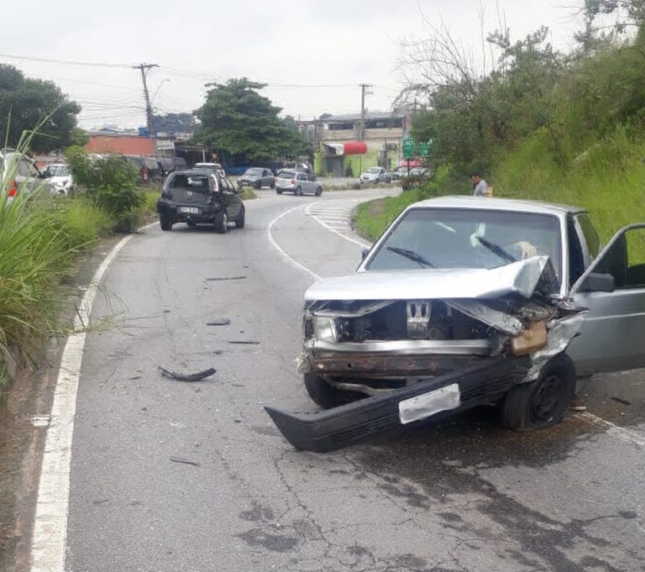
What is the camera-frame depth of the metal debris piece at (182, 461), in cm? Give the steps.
Edges: (169, 459), (198, 464)
True span parallel to the image plane ≈ 18.7 cm
Span in pixels = √((198 - 169)² + (464 - 459)²) = 29 px
Focal length ≈ 920 px
Distance = focal length × true span / span in pixels = 920 × 18.7 / 29 = 593.2 cm
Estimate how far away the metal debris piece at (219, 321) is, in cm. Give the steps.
Edges: (206, 322), (230, 321)
True span parallel to the image plane ≈ 28.7 cm
Span in pixels = √((230 - 206)² + (322 - 321)²) = 24 px
Distance = focal length × true span / span in pixels = 920 × 28.7 / 24 = 1100.2 cm
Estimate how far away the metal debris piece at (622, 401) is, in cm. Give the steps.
Edges: (611, 397), (631, 404)
True span parallel to the image plane ≈ 17.1 cm
Span in pixels = √((631 - 611)² + (404 - 397)²) = 21 px
Distance = focal length × true span / span in pixels = 920 × 17.1 / 21 = 749.1 cm
